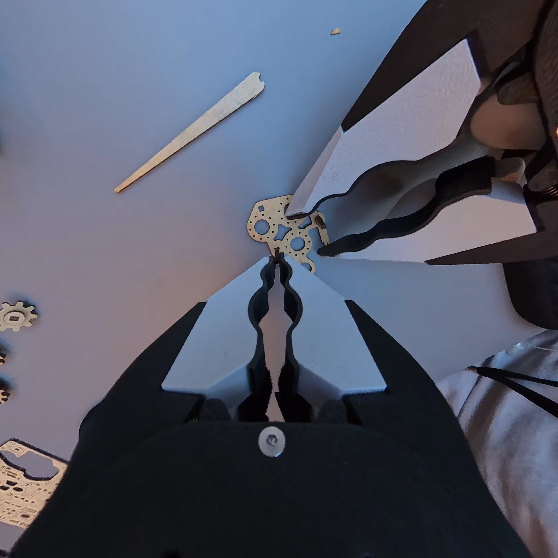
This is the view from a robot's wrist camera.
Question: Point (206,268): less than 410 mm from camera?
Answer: yes

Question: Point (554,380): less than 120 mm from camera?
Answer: no

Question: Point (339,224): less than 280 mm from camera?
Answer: yes

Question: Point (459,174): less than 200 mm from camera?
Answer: yes

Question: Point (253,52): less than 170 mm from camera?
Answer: yes

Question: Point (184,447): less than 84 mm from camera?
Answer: yes

